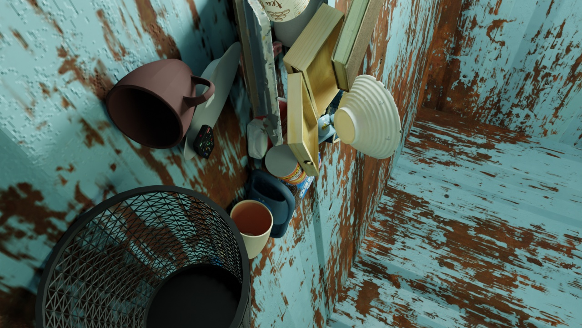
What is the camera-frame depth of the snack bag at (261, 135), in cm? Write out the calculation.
Edges: (287, 104), (247, 147)
Actual span across the line of sight ≈ 11.3 cm
Span in the image = √((287 - 247)² + (147 - 104)²) = 59 px
Focal length ≈ 420 px
Depth = focal length × actual span / span in the image = 420 × 11.3 / 59 = 80.4 cm
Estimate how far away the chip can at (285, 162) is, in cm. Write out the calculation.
Edges: (272, 147), (296, 184)
Actual span across the line of sight ≈ 9.4 cm
Span in the image = √((296 - 272)² + (184 - 147)²) = 44 px
Depth = focal length × actual span / span in the image = 420 × 9.4 / 44 = 89.7 cm
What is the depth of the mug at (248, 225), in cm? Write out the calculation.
Edges: (238, 202), (260, 252)
Actual span across the line of sight ≈ 10.7 cm
Span in the image = √((260 - 238)² + (252 - 202)²) = 55 px
Depth = focal length × actual span / span in the image = 420 × 10.7 / 55 = 81.7 cm
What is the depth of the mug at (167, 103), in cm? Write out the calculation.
Edges: (182, 61), (129, 138)
Actual span across the line of sight ≈ 10.4 cm
Span in the image = √((182 - 129)² + (138 - 61)²) = 93 px
Depth = focal length × actual span / span in the image = 420 × 10.4 / 93 = 47.0 cm
